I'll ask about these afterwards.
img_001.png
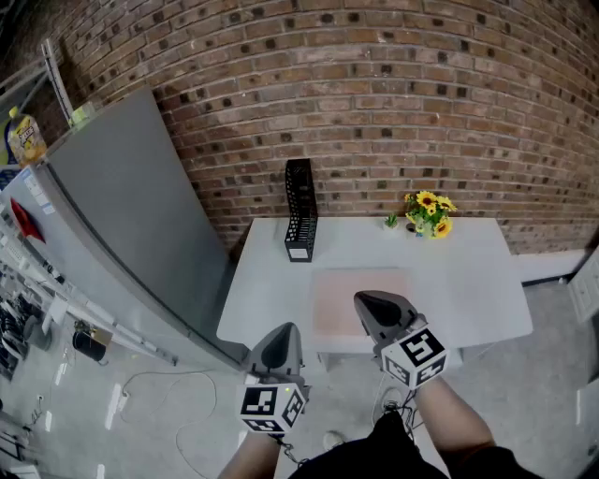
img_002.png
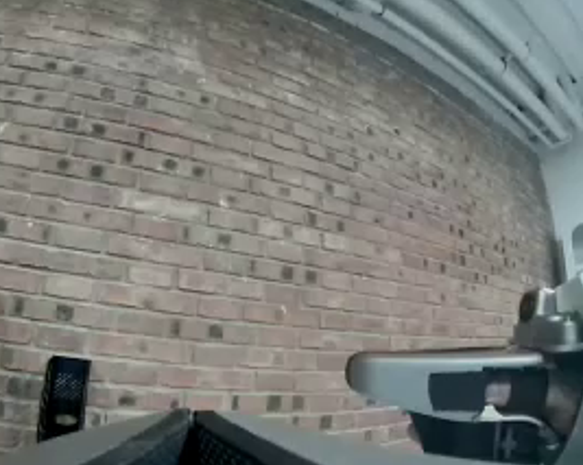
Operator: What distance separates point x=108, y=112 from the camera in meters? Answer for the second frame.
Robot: Roughly 0.742 m.
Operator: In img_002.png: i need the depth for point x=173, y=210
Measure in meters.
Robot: Roughly 0.781 m.
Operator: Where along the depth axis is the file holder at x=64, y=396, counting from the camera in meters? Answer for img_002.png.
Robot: Roughly 0.529 m.
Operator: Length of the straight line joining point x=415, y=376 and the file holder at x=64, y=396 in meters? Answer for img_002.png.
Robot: Roughly 0.702 m.
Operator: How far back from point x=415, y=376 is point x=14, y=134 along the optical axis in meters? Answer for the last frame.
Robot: Roughly 0.441 m.
